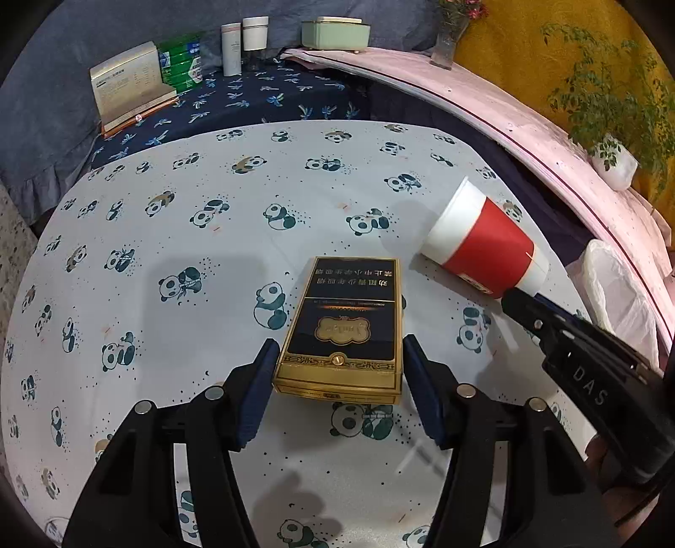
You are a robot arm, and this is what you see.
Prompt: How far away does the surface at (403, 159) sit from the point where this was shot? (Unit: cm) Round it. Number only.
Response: 27

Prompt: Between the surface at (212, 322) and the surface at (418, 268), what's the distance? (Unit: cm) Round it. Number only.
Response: 15

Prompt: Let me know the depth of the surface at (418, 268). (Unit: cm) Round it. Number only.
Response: 19

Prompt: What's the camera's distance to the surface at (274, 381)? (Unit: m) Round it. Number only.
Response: 0.10

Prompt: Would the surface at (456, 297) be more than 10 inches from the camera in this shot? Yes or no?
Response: No

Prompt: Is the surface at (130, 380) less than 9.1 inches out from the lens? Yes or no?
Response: Yes

